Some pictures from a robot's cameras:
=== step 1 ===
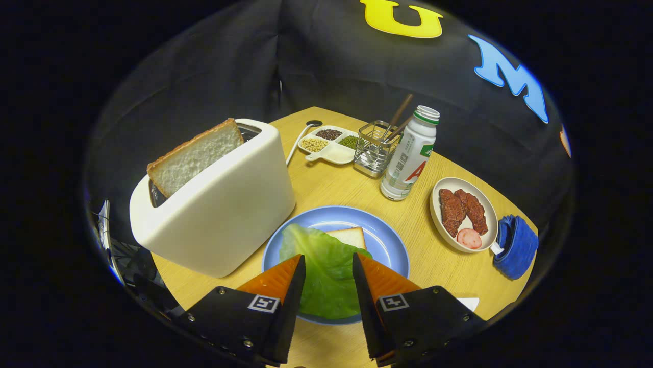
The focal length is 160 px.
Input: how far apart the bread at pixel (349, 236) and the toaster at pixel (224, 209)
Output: 16.7 cm.
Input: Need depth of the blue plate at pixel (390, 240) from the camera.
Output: 21.9 cm.
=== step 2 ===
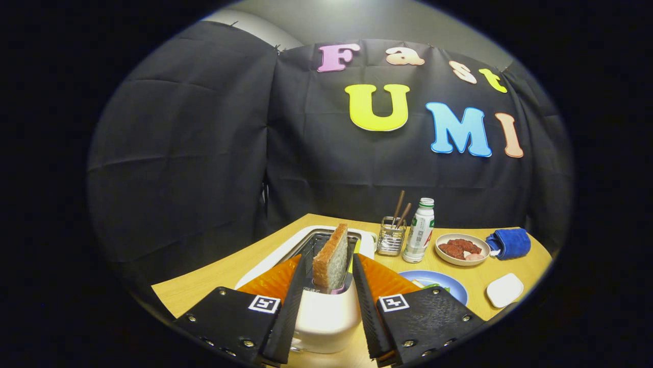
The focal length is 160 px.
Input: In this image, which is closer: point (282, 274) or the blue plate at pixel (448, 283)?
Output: Point (282, 274).
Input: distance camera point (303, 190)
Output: 79.2 cm.
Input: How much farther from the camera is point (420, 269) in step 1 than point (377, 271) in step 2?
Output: 9.9 cm.
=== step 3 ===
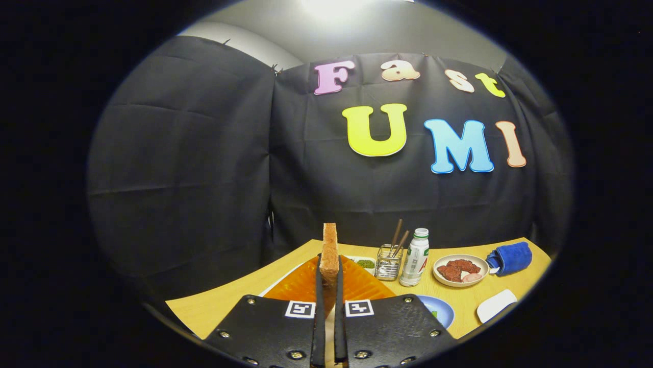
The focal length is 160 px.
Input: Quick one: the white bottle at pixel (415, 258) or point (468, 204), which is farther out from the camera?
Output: Point (468, 204).
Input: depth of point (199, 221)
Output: 49.9 cm.
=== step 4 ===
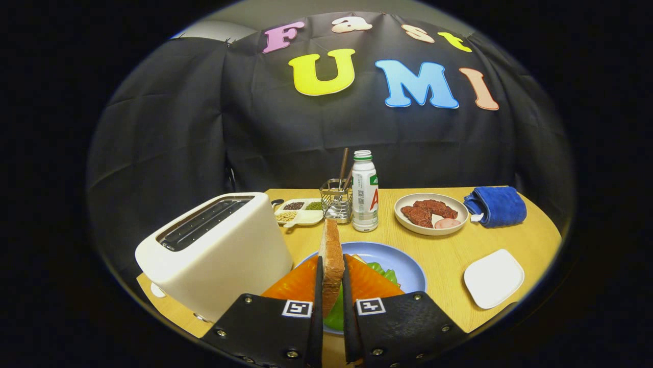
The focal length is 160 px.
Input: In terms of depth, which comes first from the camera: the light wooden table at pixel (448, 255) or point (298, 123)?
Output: The light wooden table at pixel (448, 255).
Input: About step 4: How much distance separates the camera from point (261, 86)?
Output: 59.7 cm.
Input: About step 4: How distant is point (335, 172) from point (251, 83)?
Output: 68.8 cm.
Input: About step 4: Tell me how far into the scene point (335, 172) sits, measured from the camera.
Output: 68.2 cm.
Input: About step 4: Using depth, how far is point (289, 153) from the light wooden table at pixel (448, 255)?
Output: 69.6 cm.
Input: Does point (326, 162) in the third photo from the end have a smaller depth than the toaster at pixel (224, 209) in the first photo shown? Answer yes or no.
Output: No.
